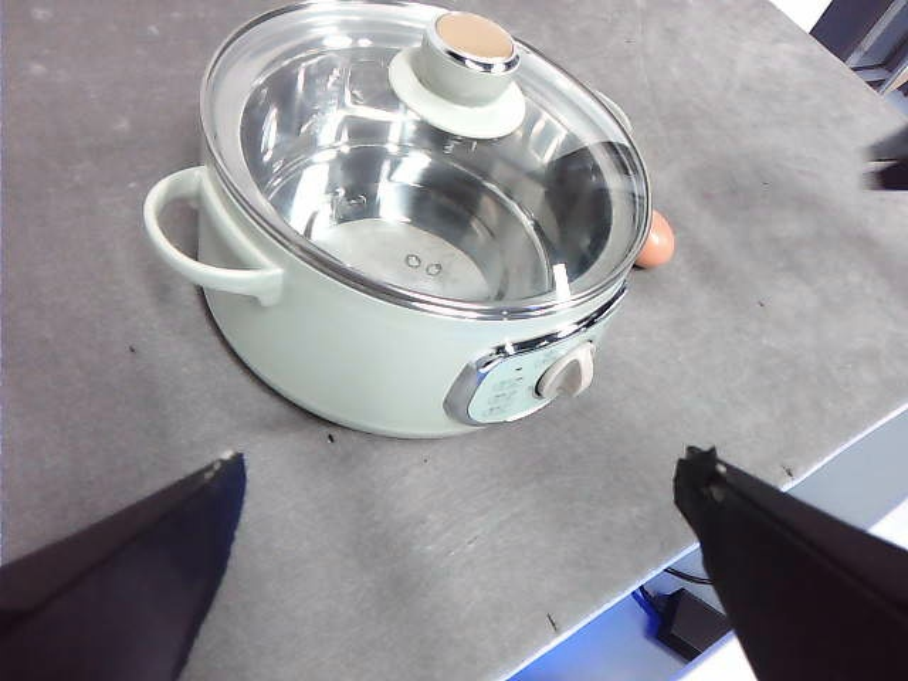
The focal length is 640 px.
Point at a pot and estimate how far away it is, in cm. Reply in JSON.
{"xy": [420, 202], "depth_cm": 46.4}
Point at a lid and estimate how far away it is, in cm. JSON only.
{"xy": [348, 138], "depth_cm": 41.5}
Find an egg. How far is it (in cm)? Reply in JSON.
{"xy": [657, 251], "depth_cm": 52.9}
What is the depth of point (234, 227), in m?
0.287
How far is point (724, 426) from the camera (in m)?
0.466
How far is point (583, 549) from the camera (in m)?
0.380
